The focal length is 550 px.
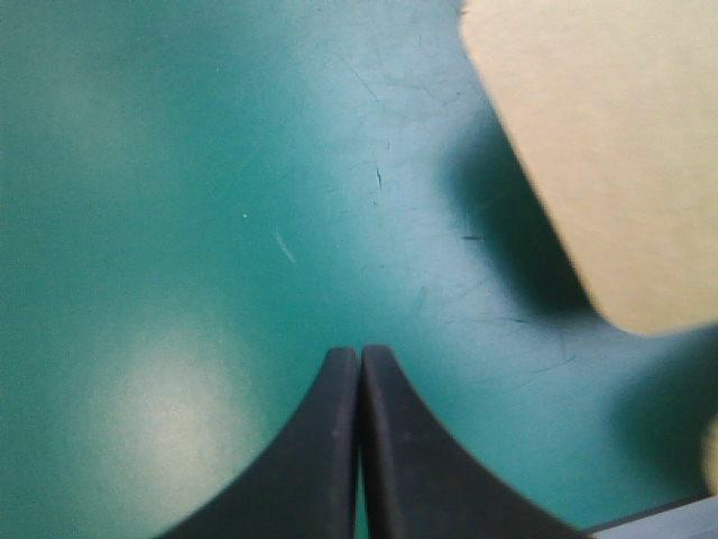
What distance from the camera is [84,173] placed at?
273 mm

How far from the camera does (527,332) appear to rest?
0.246 meters

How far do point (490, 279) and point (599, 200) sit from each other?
0.295 ft

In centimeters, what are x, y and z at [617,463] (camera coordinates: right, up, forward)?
(11.0, -9.3, 23.5)

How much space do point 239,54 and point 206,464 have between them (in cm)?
19.4

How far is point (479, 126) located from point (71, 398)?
22.7cm

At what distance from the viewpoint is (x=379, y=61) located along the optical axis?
10.59 inches

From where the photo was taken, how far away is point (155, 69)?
10.92 inches

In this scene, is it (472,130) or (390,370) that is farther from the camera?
(472,130)

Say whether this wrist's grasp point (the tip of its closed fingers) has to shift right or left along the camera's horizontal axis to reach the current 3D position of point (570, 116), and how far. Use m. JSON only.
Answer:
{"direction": "right", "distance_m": 0.061}

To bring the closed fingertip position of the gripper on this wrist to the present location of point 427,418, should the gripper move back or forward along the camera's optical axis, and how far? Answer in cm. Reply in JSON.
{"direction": "back", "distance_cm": 3.3}

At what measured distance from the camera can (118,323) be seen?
0.261 m

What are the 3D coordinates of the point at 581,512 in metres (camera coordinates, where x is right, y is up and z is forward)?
(0.094, -0.113, 0.233)

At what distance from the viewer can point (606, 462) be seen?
235 mm

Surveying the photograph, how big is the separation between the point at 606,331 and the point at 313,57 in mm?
185

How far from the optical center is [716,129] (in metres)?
0.146

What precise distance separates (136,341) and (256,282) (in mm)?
62

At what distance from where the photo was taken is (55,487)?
0.831ft

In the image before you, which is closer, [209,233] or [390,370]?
[390,370]

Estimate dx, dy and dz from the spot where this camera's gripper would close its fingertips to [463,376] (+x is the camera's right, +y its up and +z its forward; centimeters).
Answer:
(4.7, -2.8, 12.5)

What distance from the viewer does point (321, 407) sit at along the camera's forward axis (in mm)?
90

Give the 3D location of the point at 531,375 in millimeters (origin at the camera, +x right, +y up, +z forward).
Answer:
(77, -58, 243)

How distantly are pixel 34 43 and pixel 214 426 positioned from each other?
21.2 cm

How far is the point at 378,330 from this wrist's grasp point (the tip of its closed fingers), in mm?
131

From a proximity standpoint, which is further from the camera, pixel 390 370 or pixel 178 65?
pixel 178 65
